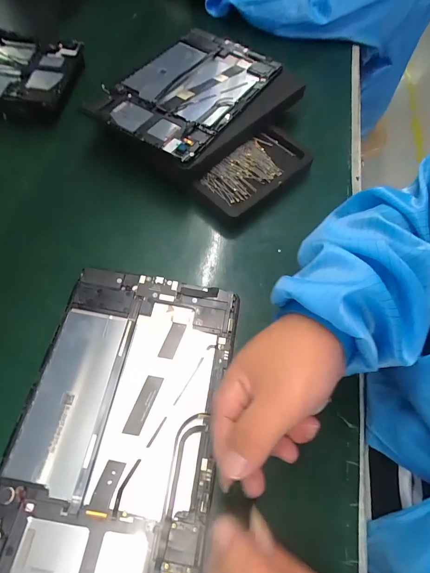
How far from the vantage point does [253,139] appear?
0.397m

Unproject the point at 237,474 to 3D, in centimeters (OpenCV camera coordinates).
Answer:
(1.2, 9.9, 16.6)

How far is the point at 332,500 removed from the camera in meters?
0.248

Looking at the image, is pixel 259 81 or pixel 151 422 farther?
pixel 259 81

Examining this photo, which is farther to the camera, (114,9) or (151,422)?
(114,9)

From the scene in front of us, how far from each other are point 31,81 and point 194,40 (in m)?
0.223

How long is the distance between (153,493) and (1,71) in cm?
54.1

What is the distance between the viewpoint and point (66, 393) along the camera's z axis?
9.86 inches

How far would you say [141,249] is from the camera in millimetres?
337

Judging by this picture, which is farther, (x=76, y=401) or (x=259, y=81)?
(x=259, y=81)

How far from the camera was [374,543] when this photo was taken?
0.781 feet

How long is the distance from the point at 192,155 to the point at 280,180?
108mm

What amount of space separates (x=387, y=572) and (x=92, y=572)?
0.205 meters

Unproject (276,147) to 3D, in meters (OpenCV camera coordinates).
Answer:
(0.079, -0.177, 0.404)

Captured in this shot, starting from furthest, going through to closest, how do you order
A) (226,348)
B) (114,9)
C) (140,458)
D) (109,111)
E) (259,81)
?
(114,9)
(259,81)
(109,111)
(226,348)
(140,458)

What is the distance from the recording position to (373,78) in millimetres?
678

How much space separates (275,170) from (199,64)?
0.572 ft

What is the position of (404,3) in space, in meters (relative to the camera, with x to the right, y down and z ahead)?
(0.346, -0.518, 0.578)

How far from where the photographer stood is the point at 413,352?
8.08 inches

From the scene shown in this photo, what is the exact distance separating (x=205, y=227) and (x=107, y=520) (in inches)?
10.70

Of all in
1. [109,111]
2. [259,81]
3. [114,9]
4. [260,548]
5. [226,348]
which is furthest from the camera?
[114,9]

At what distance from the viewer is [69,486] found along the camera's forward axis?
223mm

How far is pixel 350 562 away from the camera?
0.227m
